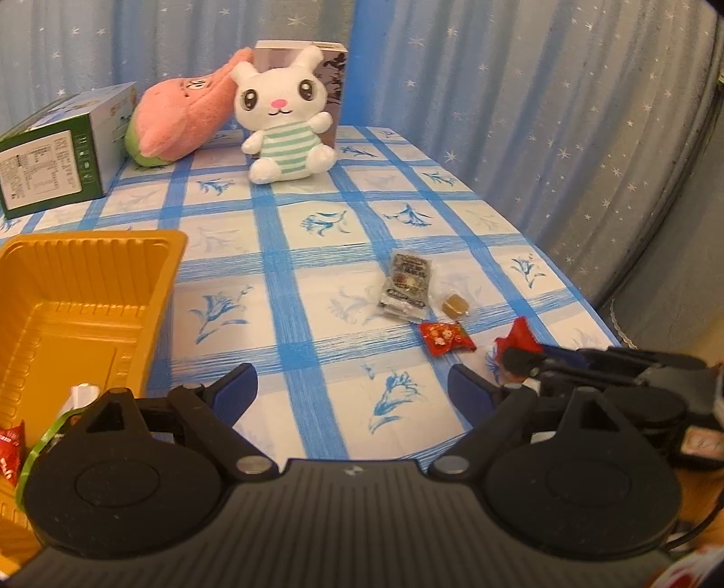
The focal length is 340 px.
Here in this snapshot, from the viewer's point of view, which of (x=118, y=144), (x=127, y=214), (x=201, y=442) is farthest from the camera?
(x=118, y=144)

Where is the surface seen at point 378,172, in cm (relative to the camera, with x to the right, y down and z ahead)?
(3.9, -17.9, 50.7)

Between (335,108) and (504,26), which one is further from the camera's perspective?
(504,26)

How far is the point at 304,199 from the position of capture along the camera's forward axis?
0.414 m

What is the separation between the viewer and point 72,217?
33.0 cm

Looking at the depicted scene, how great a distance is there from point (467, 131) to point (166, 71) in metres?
0.708

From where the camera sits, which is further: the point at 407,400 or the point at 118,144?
the point at 118,144

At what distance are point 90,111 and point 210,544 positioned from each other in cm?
48.8

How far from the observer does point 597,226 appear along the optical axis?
0.933 metres

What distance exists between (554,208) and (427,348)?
2.930ft

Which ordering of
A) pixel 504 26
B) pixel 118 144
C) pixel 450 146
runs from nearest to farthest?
pixel 118 144 → pixel 504 26 → pixel 450 146

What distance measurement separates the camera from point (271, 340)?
0.263 metres

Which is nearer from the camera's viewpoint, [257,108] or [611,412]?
[611,412]

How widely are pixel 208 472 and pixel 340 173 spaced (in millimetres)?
476

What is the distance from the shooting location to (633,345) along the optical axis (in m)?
0.877

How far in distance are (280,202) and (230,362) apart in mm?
229

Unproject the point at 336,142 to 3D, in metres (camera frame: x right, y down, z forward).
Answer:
(-0.030, -0.267, 0.587)

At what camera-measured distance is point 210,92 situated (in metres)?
0.409

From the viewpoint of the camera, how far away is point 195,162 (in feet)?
1.517

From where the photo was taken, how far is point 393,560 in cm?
3.7

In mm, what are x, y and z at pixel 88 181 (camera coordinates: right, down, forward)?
(-364, -144, 341)

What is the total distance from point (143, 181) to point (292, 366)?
1.228 feet

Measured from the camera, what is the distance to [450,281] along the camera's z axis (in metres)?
0.345
